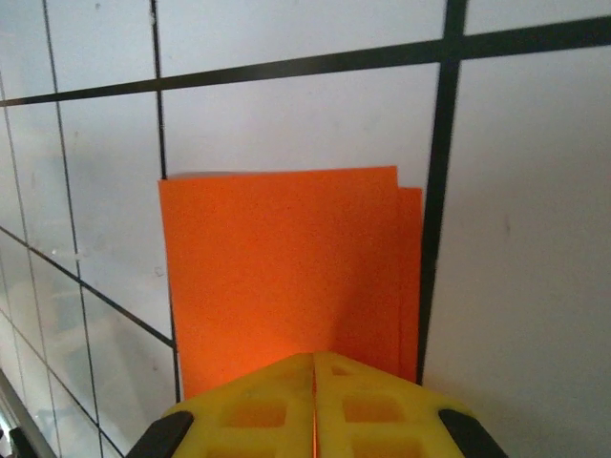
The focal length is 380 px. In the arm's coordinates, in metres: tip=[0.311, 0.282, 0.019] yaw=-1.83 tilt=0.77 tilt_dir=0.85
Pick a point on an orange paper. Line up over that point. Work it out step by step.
Orange paper: at (287, 266)
Spot straight below the gripper: (330, 361)
Gap right in the picture ≈ -0.013 m
Gap up in the picture ≈ 0.023 m
Picture right, in the arm's axes = (cos(yaw), sin(yaw)) = (cos(-1.83), sin(-1.83)) = (-0.256, -0.967)
Picture up, in the arm's axes = (-sin(yaw), cos(yaw)) = (0.967, -0.256)
Move = gap right · picture right + gap up · picture up = -0.013 · (-0.256, -0.967) + 0.023 · (0.967, -0.256) = (0.026, 0.007) m
Goal = tip + move = (0.311, 0.282) + (0.026, 0.007) = (0.337, 0.289) m
Distance to move = √(0.026² + 0.007²) = 0.027 m
Lined up to begin with (within 0.02 m)? 0.027 ≥ 0.02, so no
